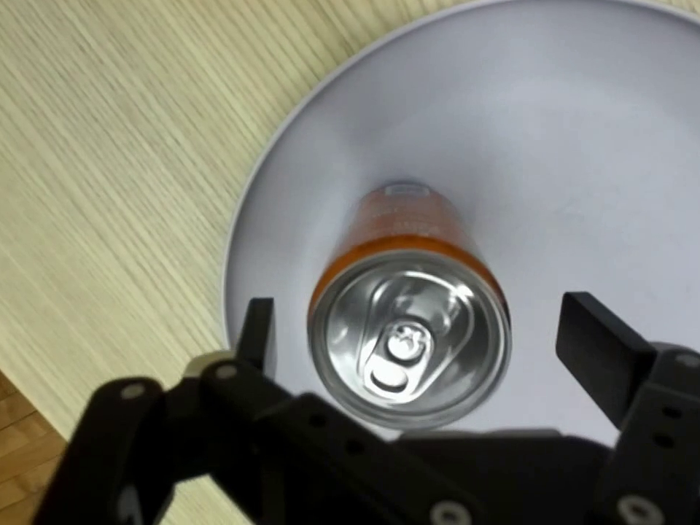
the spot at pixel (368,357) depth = 14.7 cm.
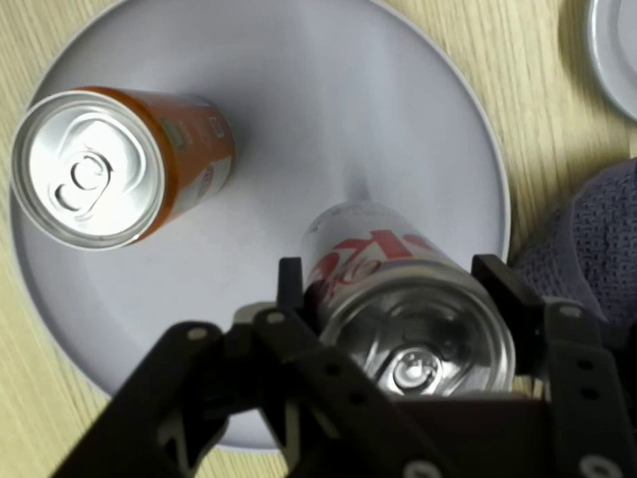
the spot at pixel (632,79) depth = 24.2 cm.
